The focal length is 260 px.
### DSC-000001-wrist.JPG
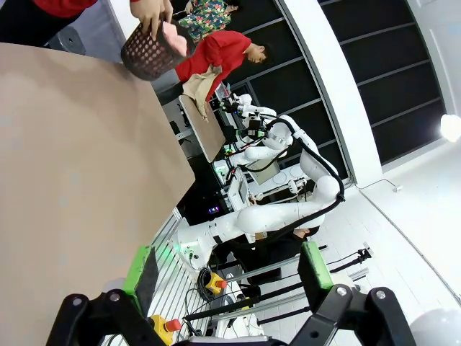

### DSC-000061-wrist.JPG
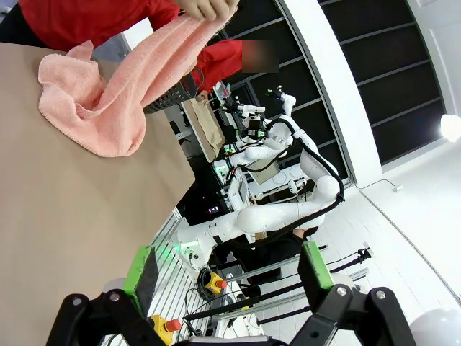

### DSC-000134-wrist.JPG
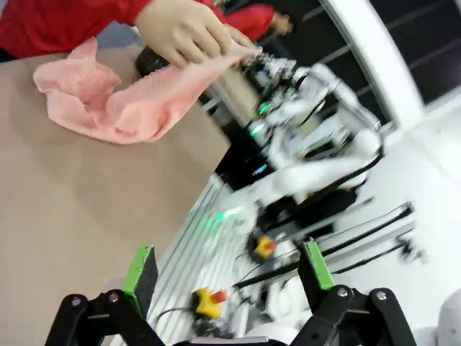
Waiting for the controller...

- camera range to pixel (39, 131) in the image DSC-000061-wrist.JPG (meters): 0.42
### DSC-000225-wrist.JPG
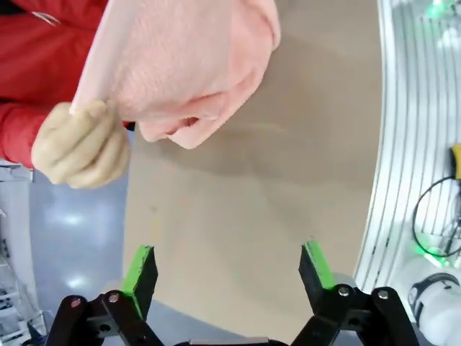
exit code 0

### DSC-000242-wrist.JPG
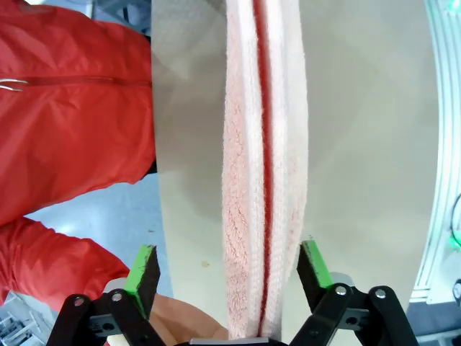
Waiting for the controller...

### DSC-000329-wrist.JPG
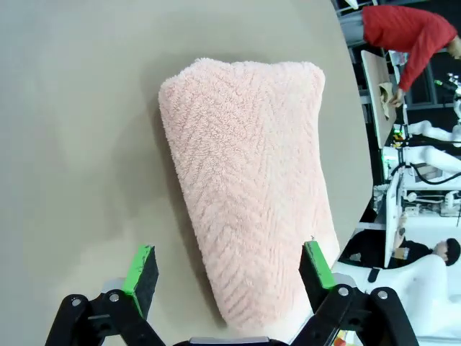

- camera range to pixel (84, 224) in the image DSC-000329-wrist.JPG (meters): 0.15
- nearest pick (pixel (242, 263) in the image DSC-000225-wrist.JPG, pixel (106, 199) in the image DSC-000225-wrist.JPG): pixel (242, 263) in the image DSC-000225-wrist.JPG
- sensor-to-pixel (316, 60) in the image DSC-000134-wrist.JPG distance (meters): 3.93
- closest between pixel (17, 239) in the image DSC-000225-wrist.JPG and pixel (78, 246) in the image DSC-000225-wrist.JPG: pixel (78, 246) in the image DSC-000225-wrist.JPG
